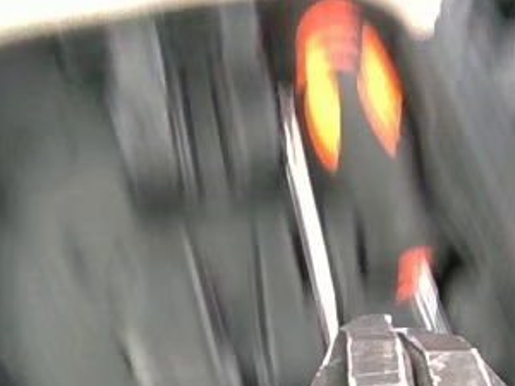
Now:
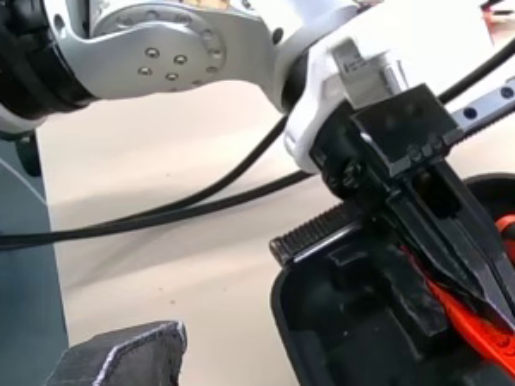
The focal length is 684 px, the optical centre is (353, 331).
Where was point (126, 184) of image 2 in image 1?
out of view
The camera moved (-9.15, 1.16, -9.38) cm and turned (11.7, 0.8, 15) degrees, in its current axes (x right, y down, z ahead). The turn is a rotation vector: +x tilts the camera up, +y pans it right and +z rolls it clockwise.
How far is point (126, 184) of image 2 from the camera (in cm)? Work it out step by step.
In image 1: out of view, so can't triangulate
Estimated depth ≈ 39.7 cm
